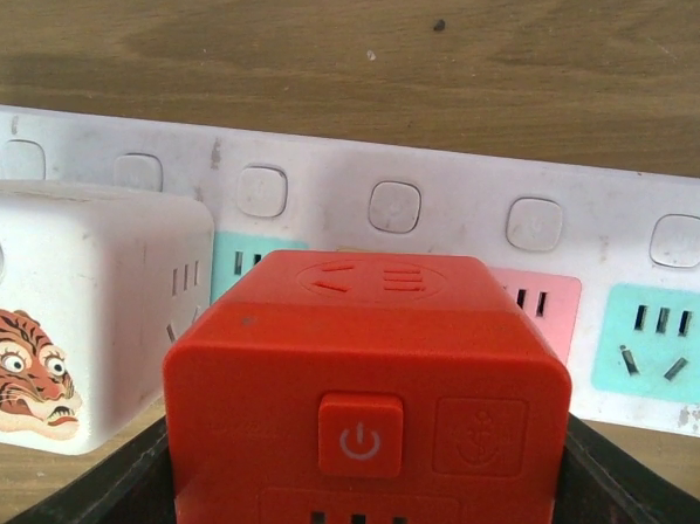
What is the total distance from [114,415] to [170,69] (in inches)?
5.08

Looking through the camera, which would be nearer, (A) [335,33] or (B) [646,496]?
(B) [646,496]

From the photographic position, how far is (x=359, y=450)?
65 mm

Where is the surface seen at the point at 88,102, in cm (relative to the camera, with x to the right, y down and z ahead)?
(-10.2, -6.2, 17.9)

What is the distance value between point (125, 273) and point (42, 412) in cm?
3.5

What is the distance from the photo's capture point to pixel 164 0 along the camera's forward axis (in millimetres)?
169

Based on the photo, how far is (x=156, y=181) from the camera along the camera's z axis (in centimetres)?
14.8

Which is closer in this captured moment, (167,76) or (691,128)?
(691,128)

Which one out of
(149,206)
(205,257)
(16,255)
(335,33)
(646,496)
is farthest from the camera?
(335,33)

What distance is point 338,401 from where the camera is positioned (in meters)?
0.06

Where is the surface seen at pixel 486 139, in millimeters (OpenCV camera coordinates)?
(48, -43, 161)

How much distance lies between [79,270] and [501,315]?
0.08 meters

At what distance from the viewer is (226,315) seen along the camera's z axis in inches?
2.98

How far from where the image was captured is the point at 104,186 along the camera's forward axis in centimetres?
14.5

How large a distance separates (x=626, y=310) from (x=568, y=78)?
0.08 m

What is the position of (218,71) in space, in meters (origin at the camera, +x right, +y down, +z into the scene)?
(-0.049, -0.071, 0.170)

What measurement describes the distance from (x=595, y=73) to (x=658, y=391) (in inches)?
4.16

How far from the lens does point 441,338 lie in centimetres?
6.8

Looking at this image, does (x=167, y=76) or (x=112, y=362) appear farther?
(x=167, y=76)

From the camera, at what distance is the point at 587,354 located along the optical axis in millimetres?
138

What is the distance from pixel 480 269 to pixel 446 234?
1.18 inches

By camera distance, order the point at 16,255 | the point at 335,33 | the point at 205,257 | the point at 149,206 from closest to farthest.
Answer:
1. the point at 16,255
2. the point at 149,206
3. the point at 205,257
4. the point at 335,33

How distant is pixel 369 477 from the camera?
0.222ft
